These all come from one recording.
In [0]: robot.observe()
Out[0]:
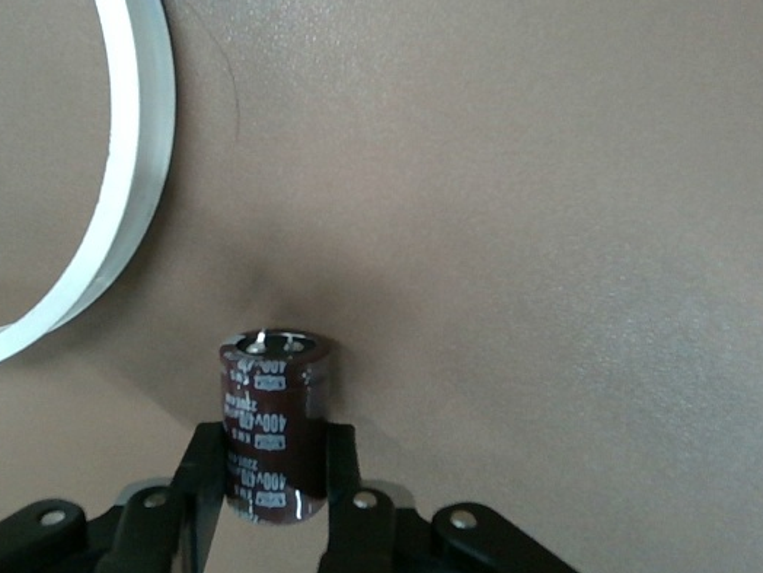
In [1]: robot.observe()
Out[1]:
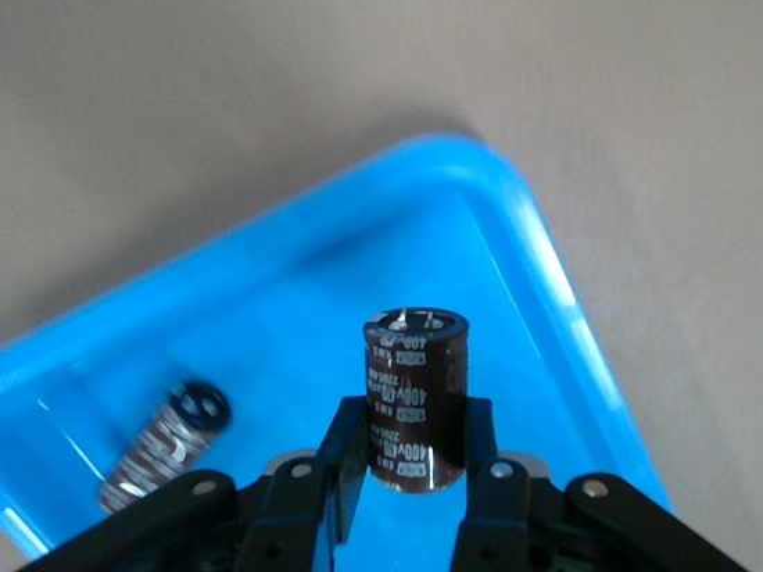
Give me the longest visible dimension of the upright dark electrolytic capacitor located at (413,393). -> ~5.1 centimetres
